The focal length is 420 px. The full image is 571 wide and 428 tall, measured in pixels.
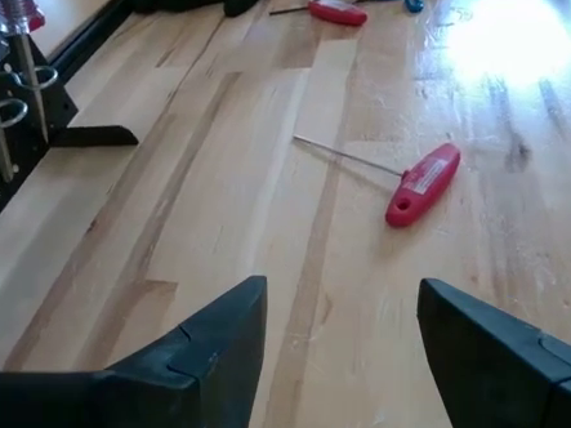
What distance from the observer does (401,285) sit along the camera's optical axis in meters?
0.237

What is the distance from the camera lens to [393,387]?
0.201 meters

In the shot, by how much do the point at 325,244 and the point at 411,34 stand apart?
0.909 ft

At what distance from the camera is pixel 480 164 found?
0.951 ft

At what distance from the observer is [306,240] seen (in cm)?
27.0

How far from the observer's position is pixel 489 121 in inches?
12.53

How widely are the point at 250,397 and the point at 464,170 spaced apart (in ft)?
0.819

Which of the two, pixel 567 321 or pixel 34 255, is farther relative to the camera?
pixel 34 255

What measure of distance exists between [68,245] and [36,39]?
40.2 cm

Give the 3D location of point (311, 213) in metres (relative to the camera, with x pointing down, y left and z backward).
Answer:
(0.000, -0.018, -0.284)

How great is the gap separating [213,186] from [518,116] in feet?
0.787

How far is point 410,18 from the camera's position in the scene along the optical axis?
0.446 metres

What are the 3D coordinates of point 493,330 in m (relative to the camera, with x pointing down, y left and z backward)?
(0.020, -0.036, -0.071)

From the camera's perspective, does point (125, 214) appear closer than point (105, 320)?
No

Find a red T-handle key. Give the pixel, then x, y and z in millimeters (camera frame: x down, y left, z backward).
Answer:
[423, 183], at (-19, -88, -266)

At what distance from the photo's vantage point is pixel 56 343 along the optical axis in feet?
0.813

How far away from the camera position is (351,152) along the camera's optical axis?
319 millimetres
